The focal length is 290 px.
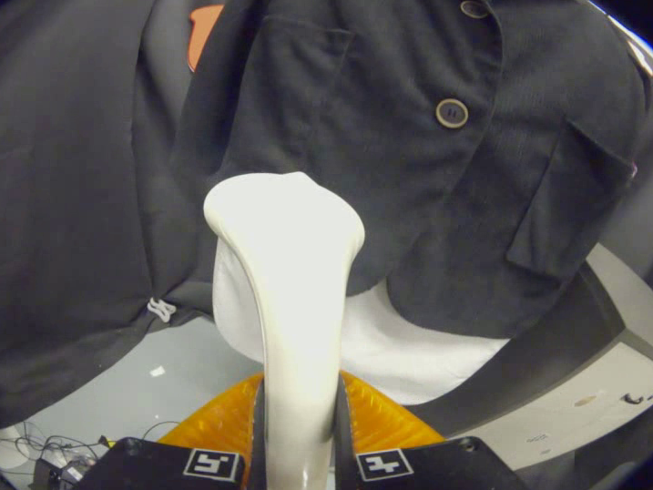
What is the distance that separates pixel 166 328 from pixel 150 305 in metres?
0.15

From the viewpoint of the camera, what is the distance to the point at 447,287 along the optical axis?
0.725 ft

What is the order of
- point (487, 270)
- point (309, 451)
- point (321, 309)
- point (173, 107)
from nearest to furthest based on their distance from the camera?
point (309, 451) < point (321, 309) < point (487, 270) < point (173, 107)

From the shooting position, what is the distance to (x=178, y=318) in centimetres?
120.8

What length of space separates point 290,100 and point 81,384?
143.5cm

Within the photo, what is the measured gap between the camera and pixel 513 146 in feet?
0.54

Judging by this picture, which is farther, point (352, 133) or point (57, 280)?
point (57, 280)

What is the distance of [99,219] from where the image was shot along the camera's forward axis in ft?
2.35

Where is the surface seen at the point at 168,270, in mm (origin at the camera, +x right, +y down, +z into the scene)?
(-646, 113, 1082)

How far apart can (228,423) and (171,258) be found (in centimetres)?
112.8

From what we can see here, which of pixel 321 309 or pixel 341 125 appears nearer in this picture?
pixel 321 309

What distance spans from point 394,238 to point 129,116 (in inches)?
32.78

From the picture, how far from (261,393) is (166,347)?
4.176ft

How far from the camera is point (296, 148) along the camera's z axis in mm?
200

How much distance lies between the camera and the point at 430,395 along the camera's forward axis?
11.19 inches

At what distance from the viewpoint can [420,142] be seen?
0.18 metres

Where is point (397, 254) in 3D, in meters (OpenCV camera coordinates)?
(0.053, 0.008, 0.213)

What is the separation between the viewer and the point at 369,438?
0.08 metres

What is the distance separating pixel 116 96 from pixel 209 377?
121.9 cm

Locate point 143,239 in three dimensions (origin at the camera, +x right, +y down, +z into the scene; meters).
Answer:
(-0.658, -0.032, 0.913)

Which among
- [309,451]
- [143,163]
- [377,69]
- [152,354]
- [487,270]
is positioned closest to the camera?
[309,451]

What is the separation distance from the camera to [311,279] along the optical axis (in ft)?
0.44

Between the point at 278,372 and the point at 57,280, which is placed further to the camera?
the point at 57,280
